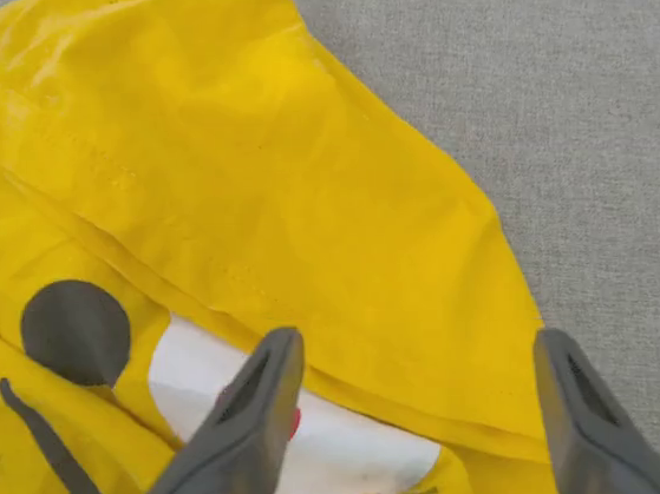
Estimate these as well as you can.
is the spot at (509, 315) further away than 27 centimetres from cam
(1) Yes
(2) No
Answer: (2)
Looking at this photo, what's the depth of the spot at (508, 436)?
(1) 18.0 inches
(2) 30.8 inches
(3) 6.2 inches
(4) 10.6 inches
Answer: (3)
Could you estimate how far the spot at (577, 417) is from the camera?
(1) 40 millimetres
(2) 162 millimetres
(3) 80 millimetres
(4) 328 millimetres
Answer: (3)
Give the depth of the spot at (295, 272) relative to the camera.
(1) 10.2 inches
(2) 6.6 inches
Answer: (2)
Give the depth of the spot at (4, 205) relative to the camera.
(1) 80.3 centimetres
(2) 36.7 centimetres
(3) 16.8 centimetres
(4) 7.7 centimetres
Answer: (3)
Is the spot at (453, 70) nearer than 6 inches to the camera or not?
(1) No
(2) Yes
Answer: (1)
